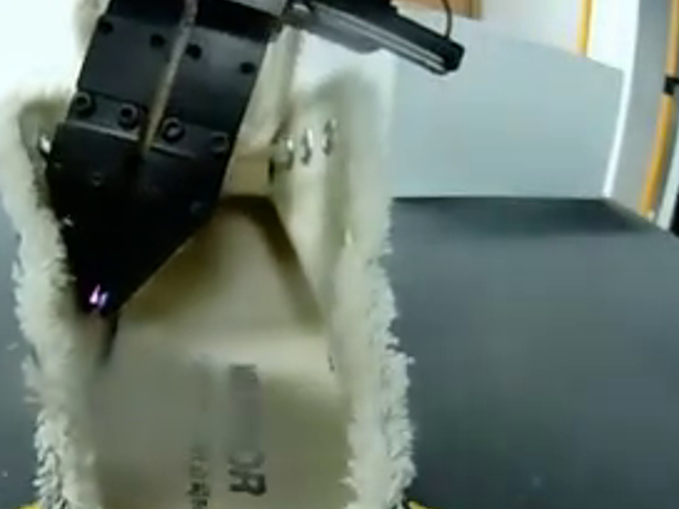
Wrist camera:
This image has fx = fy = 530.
**Question:** What's the camera's distance to the point at column 555, row 153 (millimeters)? No need to be exact.
**Answer:** About 458 millimeters

**Question:** need distance the point at column 108, row 6 to the point at column 413, row 335
Give it in millimeters. No need to be exact.
**Answer:** About 169 millimeters

**Question:** What's the z-distance of the point at column 43, row 175 from the camera (millimeters)? No need to be exact.
**Answer:** About 116 millimeters

**Question:** Work out whether the point at column 108, row 6 or the point at column 612, row 58 is the more distant one.
**Answer:** The point at column 612, row 58

**Question:** Which is more close to camera, the point at column 380, row 407 or the point at column 660, row 422?
**Answer:** The point at column 380, row 407

**Question:** How far is the point at column 413, row 335 from where the picture was taken (millimeters)? No need to be exact.
**Answer:** About 222 millimeters

